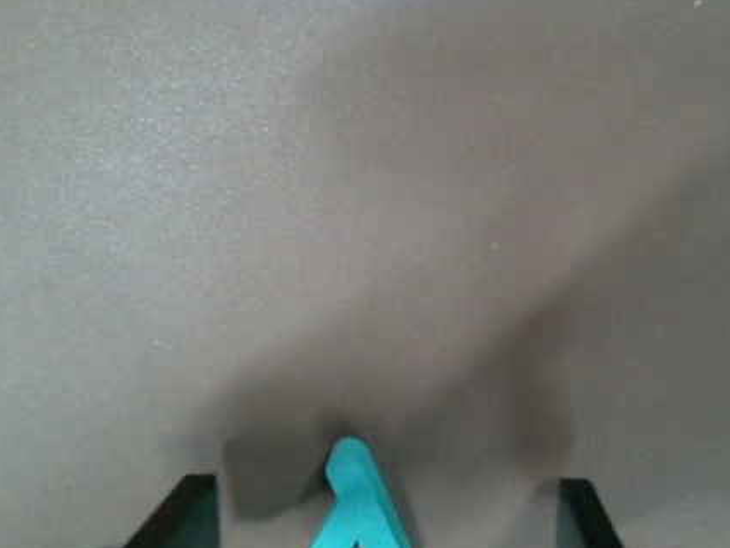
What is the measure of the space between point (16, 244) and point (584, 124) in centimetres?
12.4

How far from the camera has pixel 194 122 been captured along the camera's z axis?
13.9 centimetres

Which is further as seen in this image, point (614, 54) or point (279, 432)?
point (279, 432)

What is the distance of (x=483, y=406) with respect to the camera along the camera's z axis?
5.80 inches

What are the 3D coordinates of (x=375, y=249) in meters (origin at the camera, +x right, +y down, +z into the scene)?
(0.002, -0.005, 0.141)

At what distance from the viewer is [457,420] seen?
149mm

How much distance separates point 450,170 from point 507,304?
0.102ft

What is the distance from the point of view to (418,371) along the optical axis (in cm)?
14.7

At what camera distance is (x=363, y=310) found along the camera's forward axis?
5.71 inches

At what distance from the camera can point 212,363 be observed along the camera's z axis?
0.154 metres

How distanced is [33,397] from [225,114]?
82 millimetres

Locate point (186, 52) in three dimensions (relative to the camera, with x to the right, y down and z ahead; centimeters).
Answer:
(-3.5, -4.4, 13.5)

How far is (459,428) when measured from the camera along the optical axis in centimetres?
15.0

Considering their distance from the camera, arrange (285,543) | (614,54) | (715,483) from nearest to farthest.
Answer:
(614,54), (715,483), (285,543)

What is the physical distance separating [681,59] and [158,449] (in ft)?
0.468

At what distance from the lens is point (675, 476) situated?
0.146m

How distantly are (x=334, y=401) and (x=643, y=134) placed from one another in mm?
88

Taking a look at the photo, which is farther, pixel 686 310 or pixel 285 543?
pixel 285 543

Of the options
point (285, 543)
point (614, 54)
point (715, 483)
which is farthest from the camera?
point (285, 543)

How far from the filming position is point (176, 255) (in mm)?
148

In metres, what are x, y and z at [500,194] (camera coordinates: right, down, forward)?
(0.028, -0.016, 0.133)

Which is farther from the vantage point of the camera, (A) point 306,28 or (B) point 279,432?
(B) point 279,432

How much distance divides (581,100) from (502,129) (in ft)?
0.054
